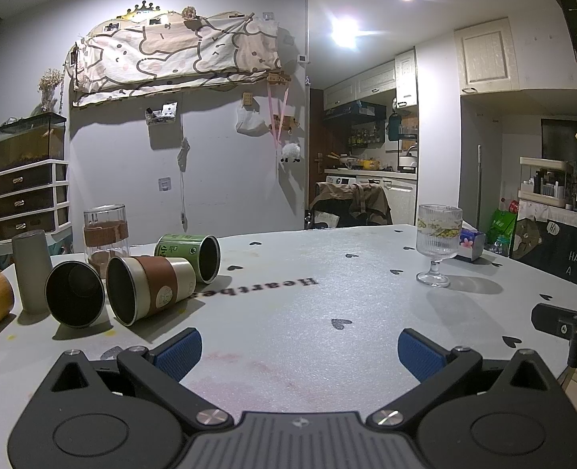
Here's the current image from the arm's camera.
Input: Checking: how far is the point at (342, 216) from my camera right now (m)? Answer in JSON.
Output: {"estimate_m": 1.483}
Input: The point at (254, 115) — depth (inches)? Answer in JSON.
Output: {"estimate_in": 50.3}
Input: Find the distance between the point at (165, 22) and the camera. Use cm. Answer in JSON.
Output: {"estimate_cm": 102.1}
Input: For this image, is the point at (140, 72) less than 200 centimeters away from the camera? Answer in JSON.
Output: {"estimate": true}
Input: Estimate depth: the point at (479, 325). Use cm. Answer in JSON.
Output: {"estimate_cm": 29.6}
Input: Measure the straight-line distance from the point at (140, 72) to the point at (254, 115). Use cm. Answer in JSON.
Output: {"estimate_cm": 56.9}
